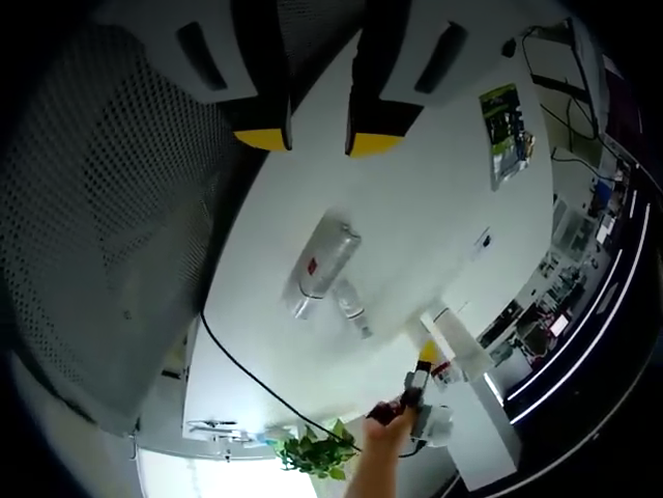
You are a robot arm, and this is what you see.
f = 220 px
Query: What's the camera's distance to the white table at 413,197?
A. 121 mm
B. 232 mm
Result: B.
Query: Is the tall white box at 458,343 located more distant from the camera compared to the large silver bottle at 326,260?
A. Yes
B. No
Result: A.
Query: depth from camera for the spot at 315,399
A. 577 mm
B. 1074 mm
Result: A.
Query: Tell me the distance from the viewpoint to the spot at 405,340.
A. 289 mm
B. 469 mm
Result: B.
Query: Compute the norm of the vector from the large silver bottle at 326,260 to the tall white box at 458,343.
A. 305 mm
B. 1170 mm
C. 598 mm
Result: A.
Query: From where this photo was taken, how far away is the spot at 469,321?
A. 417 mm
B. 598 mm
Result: B.
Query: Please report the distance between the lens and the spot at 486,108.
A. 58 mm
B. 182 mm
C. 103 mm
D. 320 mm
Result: B.
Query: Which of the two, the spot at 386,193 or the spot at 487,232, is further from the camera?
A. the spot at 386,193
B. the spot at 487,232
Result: B.
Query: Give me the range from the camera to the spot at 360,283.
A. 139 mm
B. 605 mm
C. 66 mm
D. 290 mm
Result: D.
